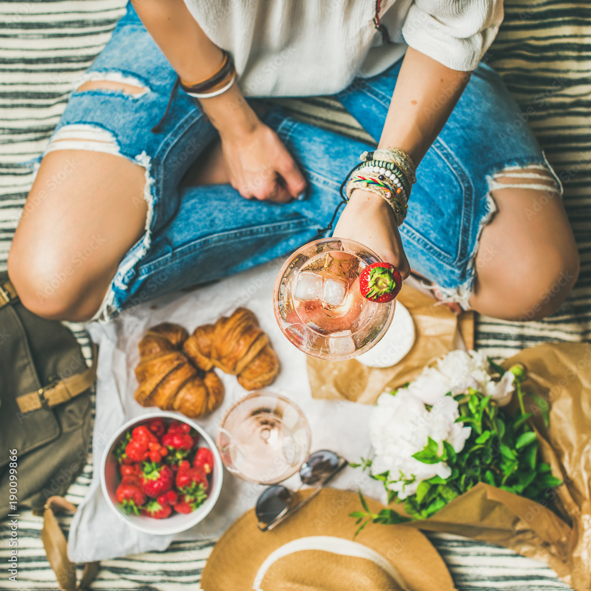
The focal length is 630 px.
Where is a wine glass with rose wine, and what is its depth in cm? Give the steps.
Location: (330, 299)
Edge pixels: (312, 242), (349, 357)
Apparent size = sqrt((349 - 312)^2 + (357 - 242)^2) = 121 px
Actual size ≈ 10.5 cm
Distance from the camera = focal length * actual size / apparent size = 630 * 10.5 / 121 = 54.7 cm
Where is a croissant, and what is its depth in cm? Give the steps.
Location: (234, 349)
Edge pixels: (193, 331), (278, 367)
Apparent size = sqrt((278 - 193)^2 + (367 - 331)^2) = 92 px
Actual size ≈ 12.6 cm
Distance from the camera = focal length * actual size / apparent size = 630 * 12.6 / 92 = 86.3 cm
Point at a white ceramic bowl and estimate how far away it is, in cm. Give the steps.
Location: (175, 517)
Edge pixels: (105, 452), (213, 507)
Apparent size = sqrt((213 - 105)^2 + (507 - 452)^2) = 121 px
Actual size ≈ 15.8 cm
Distance from the camera = focal length * actual size / apparent size = 630 * 15.8 / 121 = 82.3 cm
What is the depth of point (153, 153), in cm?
73.8
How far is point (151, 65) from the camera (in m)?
0.742
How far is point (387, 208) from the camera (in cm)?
59.0
